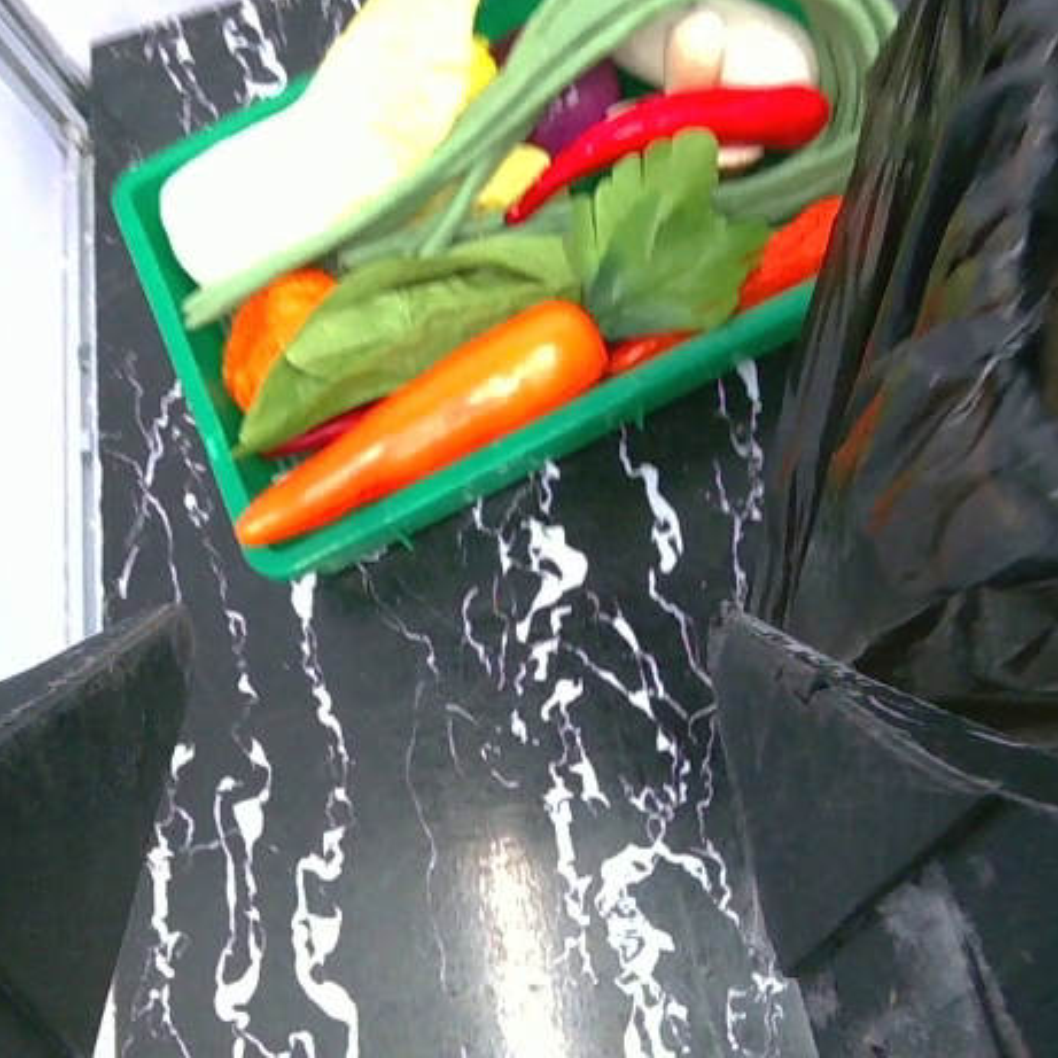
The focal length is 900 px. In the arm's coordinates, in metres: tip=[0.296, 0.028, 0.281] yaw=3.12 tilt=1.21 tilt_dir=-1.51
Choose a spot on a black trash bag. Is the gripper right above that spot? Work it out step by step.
Black trash bag: at (981, 460)
Going straight down, the gripper lands at: (570, 757)
Gap right in the picture: about 0.080 m
Gap up in the picture: about 0.018 m
Picture right, in the arm's axes = (cos(yaw), sin(yaw)) = (cos(3.12), sin(3.12)) = (-1.000, 0.022)
Picture up, in the arm's axes = (-sin(yaw), cos(yaw)) = (-0.022, -1.000)
Move = gap right * picture right + gap up * picture up = 0.080 * (-1.000, 0.022) + 0.018 * (-0.022, -1.000) = (-0.080, -0.016) m
New position = tip + move = (0.296, 0.028) + (-0.080, -0.016) = (0.216, 0.012) m
Distance to move = sqrt((-0.080)^2 + (-0.016)^2) = 0.082 m
Lined up (within 0.02 m)? 0.082 >= 0.02, so no
